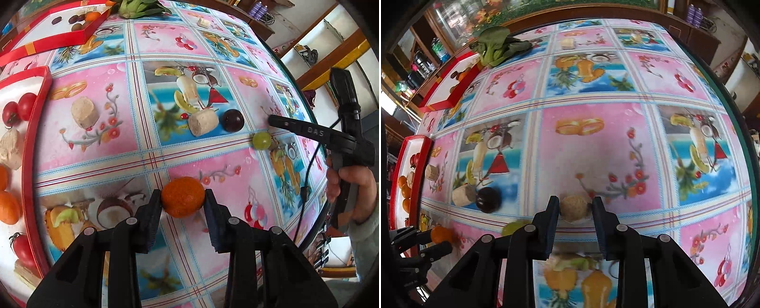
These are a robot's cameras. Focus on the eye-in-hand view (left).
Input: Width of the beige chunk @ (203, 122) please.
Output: 0.03m.
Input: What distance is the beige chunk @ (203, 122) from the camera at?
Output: 0.14m.
